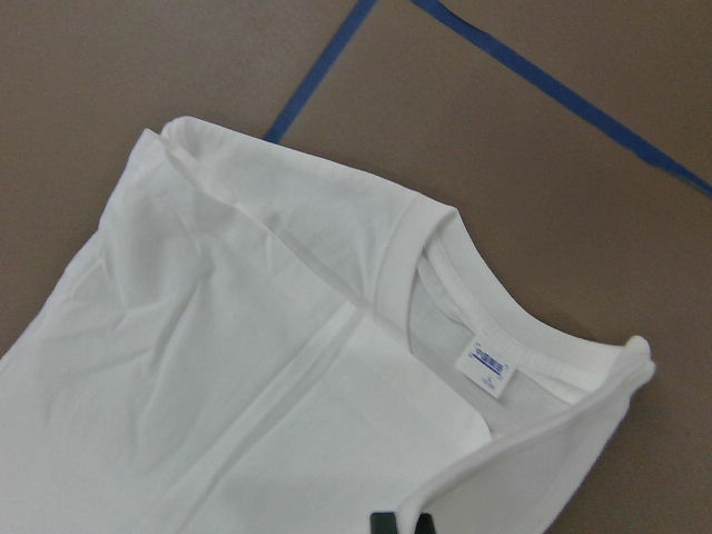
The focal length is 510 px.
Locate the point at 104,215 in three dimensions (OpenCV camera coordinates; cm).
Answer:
(-16.4, -3.2, 33.2)

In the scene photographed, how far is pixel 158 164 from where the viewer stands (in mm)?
326

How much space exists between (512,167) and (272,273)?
0.515 feet

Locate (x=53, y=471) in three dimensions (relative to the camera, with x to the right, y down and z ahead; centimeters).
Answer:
(-19.6, 13.3, 33.1)

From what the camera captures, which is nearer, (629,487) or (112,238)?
(629,487)

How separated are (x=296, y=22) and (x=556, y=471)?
11.33 inches

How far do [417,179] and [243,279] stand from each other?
0.123m

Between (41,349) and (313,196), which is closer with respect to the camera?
(313,196)

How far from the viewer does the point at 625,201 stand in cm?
29.5

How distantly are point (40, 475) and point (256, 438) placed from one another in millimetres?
148

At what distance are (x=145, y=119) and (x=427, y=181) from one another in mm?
186

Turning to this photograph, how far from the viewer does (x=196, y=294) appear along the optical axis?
0.321m

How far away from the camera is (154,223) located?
327 millimetres

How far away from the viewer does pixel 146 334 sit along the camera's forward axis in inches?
12.82

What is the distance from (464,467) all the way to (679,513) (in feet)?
0.605

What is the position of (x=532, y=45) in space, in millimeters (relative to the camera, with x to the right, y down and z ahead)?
(103, -130, 303)

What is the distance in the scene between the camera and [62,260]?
338mm

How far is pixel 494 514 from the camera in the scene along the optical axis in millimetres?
195

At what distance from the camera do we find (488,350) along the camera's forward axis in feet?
0.989

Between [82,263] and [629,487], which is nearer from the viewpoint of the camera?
[629,487]

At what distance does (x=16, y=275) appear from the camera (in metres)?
0.342
